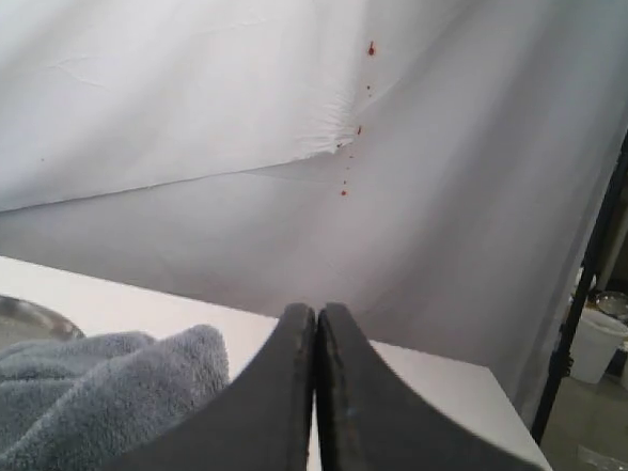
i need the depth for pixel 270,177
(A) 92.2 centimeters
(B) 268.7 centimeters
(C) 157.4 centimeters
(A) 92.2 centimeters
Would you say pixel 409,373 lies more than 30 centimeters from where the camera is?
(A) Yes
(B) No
(A) Yes
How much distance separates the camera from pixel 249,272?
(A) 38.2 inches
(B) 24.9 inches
(A) 38.2 inches
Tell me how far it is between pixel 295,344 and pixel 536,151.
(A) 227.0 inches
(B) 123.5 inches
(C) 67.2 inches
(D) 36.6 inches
(D) 36.6 inches
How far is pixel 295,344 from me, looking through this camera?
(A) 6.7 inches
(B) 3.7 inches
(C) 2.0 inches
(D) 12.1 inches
(B) 3.7 inches
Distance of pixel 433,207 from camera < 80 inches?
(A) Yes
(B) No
(A) Yes
